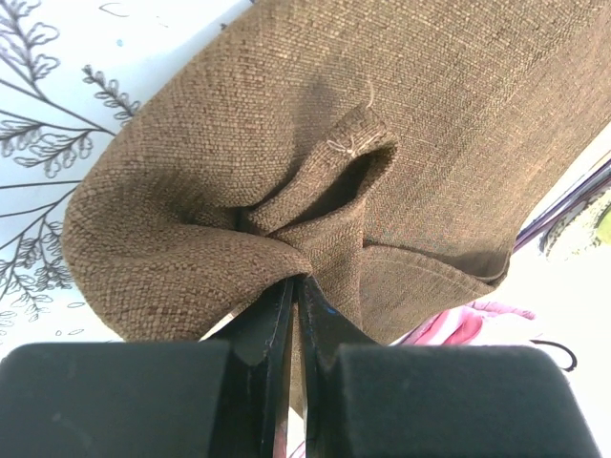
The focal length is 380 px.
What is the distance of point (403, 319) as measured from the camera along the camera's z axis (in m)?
0.239

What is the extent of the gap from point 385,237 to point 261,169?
0.092 metres

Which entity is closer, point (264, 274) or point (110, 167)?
point (110, 167)

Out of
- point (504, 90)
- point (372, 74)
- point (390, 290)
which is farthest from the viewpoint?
point (390, 290)

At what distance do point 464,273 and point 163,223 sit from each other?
19.8cm

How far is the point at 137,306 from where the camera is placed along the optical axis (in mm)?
97

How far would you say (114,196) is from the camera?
0.094 metres

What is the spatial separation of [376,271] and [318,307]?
3.86 inches

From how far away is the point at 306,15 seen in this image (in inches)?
3.65

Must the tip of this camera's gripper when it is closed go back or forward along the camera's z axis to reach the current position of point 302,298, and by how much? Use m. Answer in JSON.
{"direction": "back", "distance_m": 0.035}

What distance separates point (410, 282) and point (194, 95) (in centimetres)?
16.5

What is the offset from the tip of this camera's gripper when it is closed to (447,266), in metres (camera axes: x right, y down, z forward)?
(0.090, 0.002, 0.072)

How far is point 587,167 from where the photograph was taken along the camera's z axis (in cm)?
26.9

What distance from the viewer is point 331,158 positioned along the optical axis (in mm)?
117

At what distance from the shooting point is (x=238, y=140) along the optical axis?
10.1 centimetres

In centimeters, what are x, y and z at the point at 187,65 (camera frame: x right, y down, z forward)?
(-2.6, -3.9, 8.7)

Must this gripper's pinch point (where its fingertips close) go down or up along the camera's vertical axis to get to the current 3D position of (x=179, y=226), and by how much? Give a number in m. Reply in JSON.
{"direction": "up", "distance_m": 0.020}

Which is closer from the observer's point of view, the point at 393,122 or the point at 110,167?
the point at 110,167

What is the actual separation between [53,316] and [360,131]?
11.0 cm

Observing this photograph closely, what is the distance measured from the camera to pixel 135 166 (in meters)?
0.092

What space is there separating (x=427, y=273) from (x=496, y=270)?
0.083 m

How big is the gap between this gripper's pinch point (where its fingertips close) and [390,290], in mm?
83

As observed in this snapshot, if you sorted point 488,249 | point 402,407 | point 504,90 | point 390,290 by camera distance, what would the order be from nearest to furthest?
point 402,407, point 504,90, point 390,290, point 488,249

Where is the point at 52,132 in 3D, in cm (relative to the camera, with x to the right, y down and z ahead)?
(-5.5, -2.2, 8.2)

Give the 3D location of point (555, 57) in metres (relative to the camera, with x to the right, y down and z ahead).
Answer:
(0.108, -0.073, 0.155)

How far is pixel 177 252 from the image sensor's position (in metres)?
0.102
